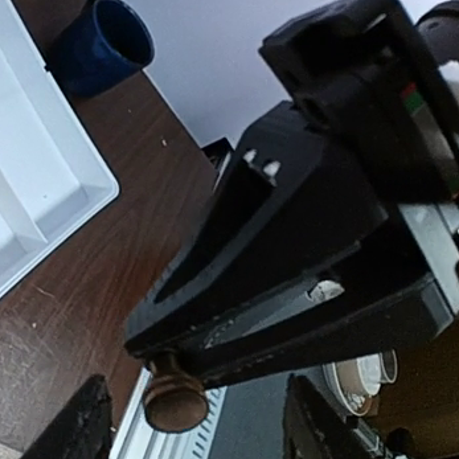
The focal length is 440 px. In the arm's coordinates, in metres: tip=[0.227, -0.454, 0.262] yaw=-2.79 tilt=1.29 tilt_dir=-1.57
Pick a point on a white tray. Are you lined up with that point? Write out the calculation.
White tray: pixel (31, 176)
Where the gripper would land if lowered straight down: (181, 399)
Error right in the picture ≈ 0.053 m (measured in the arm's xy plane; from this camera angle, the point appears left of the landing spot)
Error up in the picture ≈ 0.218 m
Picture right, in the arm's axes = (cos(yaw), sin(yaw)) = (cos(-2.79), sin(-2.79)) = (-0.939, -0.344)
Picture up, in the arm's axes = (-sin(yaw), cos(yaw)) = (0.344, -0.939)
Move = error right × picture right + error up × picture up = 0.053 × (-0.939, -0.344) + 0.218 × (0.344, -0.939) = (0.025, -0.223) m
Target = tip + move = (0.227, -0.454) + (0.025, -0.223) = (0.252, -0.677) m
Distance to move = √(0.025² + (-0.223)²) = 0.224 m
Lined up (within 0.02 m)? 0.224 ≥ 0.02, so no
